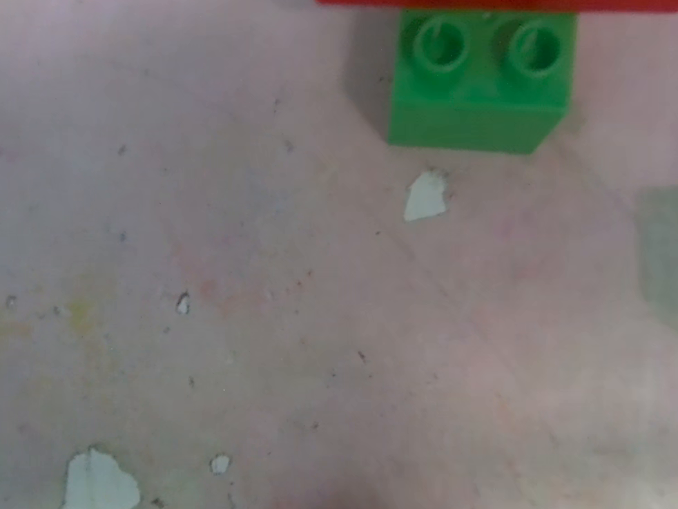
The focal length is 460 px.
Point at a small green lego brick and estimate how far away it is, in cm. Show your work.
Position in the image: (483, 72)
Edges: (394, 73), (570, 85)
Size in pixels = sqrt((570 - 394)^2 + (85 - 73)^2) = 176 px
Real size: about 2.9 cm
Depth = focal length * real size / size in pixels = 460 * 2.9 / 176 = 7.6 cm
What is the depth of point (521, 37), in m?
0.074
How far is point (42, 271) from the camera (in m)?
0.107
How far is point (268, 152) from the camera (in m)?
0.102
